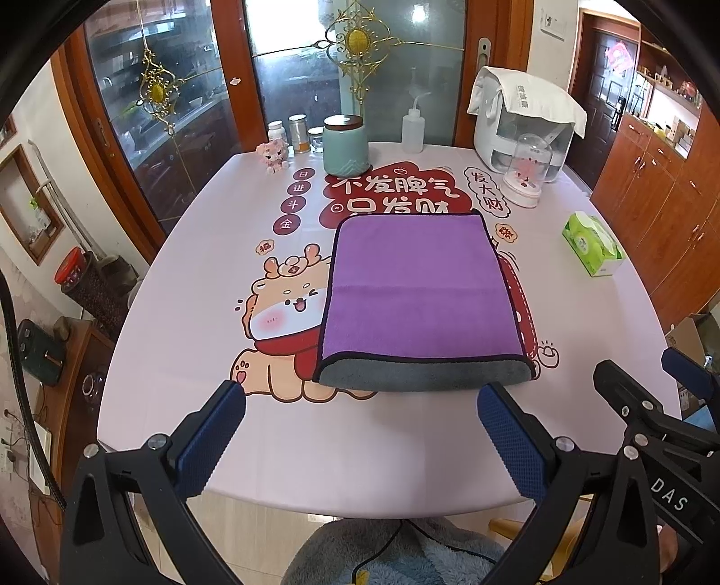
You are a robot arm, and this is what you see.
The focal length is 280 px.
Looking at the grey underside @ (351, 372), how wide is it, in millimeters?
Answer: 35 millimetres
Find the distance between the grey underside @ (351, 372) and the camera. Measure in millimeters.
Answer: 329 millimetres
